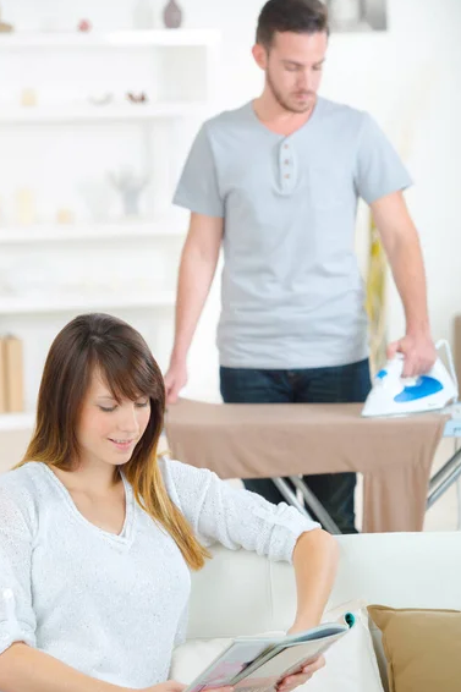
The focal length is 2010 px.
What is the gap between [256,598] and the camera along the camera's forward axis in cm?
304

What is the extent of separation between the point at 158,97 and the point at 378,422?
4.84m

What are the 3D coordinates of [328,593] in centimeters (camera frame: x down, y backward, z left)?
(35, -281, -14)

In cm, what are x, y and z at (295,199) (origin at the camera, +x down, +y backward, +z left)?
(-31, -432, -14)

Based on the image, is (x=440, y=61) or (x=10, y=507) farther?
(x=440, y=61)

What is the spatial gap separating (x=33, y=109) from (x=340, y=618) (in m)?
5.58

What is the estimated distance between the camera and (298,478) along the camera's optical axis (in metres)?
4.27

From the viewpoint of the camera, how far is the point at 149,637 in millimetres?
2697

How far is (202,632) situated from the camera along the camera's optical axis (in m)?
3.05

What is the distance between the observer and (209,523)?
9.67ft

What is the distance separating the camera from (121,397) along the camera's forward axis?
269 centimetres

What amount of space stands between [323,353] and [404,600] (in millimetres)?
1344

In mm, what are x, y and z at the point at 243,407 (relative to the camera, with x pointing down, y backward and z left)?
(133, -4341, -29)

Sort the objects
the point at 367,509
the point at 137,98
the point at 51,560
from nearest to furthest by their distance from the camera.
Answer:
the point at 51,560, the point at 367,509, the point at 137,98

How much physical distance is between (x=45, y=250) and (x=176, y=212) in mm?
683

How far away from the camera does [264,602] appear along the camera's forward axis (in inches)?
120

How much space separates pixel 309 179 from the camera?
4.30m

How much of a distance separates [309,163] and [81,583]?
185 cm

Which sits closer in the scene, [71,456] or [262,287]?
[71,456]

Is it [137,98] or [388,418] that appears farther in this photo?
[137,98]

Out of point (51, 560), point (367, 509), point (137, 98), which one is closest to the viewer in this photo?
point (51, 560)

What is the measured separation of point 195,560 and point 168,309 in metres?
6.00

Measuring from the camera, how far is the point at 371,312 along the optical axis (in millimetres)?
8886
